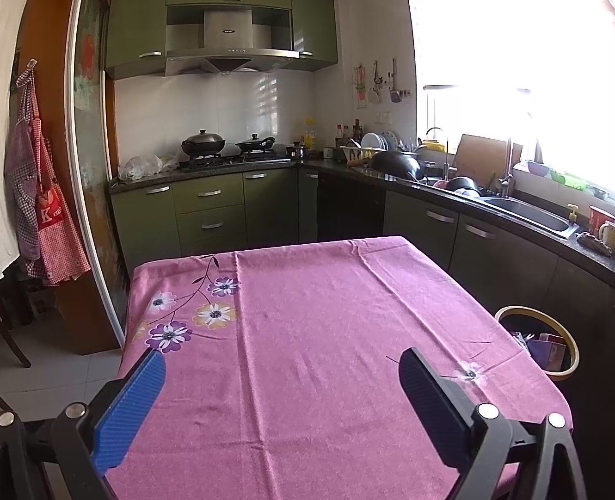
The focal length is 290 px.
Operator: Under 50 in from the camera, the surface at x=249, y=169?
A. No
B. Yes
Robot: A
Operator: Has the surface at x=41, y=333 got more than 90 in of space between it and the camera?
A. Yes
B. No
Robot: B
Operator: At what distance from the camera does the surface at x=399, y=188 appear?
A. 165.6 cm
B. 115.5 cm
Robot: B
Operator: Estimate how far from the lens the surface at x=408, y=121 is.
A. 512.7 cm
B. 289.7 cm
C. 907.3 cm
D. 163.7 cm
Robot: D
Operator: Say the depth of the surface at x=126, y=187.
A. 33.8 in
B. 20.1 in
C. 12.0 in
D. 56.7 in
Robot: D
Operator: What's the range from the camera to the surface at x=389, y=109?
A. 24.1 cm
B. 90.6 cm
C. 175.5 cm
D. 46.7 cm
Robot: C
